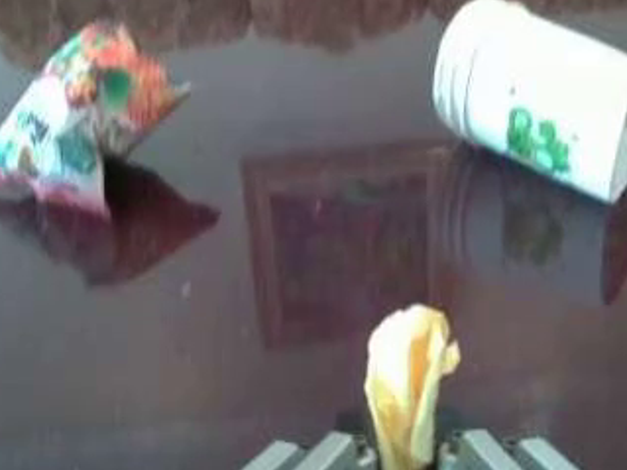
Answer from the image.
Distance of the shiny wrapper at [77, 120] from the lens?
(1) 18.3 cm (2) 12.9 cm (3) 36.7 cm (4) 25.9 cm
(3) 36.7 cm
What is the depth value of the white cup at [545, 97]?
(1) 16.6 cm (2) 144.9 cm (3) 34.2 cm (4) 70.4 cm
(3) 34.2 cm
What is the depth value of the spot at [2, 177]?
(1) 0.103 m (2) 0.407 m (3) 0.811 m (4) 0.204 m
(2) 0.407 m
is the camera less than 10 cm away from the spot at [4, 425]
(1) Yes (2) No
(2) No
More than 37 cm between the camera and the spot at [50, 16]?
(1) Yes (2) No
(1) Yes
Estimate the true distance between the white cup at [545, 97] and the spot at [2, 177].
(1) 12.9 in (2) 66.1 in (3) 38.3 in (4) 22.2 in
(1) 12.9 in
